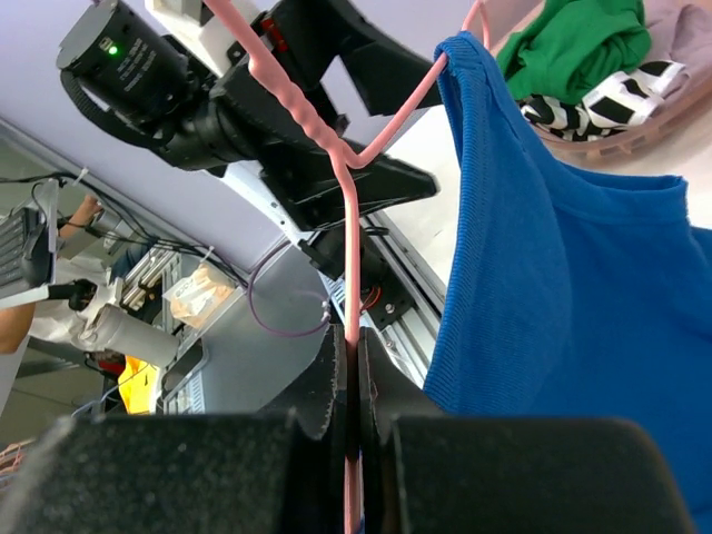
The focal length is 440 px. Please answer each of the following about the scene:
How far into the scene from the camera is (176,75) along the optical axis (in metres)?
0.272

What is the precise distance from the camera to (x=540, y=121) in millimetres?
526

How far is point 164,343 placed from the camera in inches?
39.70

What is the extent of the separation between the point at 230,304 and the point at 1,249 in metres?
0.419

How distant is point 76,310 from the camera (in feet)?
4.404

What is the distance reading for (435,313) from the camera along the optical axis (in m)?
0.609

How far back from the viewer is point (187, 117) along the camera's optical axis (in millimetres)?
281

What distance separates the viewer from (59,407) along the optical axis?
2807 mm

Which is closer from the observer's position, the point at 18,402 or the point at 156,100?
the point at 156,100

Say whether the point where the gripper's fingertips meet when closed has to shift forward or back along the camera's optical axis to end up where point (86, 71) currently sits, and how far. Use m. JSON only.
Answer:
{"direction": "forward", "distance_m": 0.096}

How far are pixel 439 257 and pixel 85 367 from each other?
2831 mm

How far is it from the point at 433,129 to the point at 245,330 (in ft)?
1.771

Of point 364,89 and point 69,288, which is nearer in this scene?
point 364,89

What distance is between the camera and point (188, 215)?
858 millimetres

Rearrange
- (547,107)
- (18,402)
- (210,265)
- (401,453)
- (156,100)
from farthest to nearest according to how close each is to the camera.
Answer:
(18,402)
(210,265)
(547,107)
(156,100)
(401,453)

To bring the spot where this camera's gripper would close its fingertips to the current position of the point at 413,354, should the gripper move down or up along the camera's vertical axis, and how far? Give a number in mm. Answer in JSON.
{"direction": "down", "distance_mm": 93}

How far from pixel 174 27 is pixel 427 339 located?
1.526ft

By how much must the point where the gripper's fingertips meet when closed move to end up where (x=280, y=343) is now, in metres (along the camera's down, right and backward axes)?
(0.110, -0.142, -0.640)

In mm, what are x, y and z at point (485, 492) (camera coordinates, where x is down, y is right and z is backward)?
(15, 9, -30)

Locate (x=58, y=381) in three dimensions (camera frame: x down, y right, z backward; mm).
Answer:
(684, -1890, -2694)

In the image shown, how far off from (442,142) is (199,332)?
2.162 feet

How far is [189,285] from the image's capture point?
3.149 ft

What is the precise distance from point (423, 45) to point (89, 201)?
68.3cm

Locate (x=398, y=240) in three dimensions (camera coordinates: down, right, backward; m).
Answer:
(-0.051, 0.064, -0.727)

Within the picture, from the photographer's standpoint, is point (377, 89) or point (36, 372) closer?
point (377, 89)

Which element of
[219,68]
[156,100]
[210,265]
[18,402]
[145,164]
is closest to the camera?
[219,68]

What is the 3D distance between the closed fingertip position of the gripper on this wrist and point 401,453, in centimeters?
11.4
